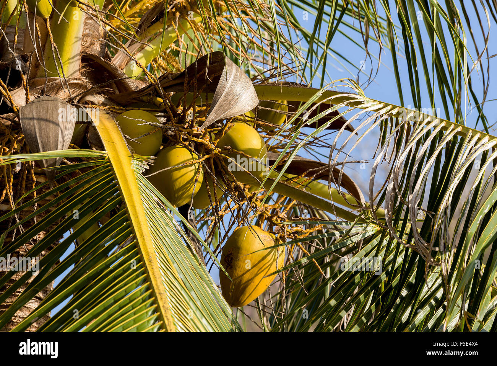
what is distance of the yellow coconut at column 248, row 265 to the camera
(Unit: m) 2.1
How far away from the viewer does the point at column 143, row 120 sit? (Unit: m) 2.0
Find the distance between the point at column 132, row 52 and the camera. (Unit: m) 2.4
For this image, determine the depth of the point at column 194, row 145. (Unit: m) 2.1
